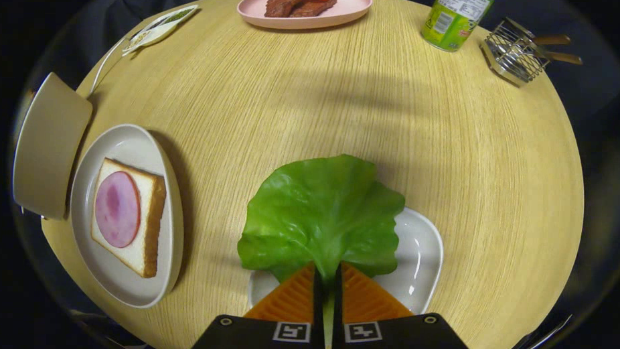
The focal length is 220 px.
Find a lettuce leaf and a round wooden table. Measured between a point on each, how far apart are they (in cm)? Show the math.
Lettuce leaf: pixel (323, 214), depth ≈ 14.1 cm
Round wooden table: pixel (311, 108), depth ≈ 18.6 cm
Offset across the image ≈ 9.8 cm
Depth offset = 18.6 - 14.1 = 4.5 cm
Straight-line distance = √(offset across the image² + depth offset²) = √(9.8² + 4.5²) = 10.8 cm
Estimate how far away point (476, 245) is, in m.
0.155
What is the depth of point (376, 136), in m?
0.180
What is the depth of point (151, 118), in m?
0.181
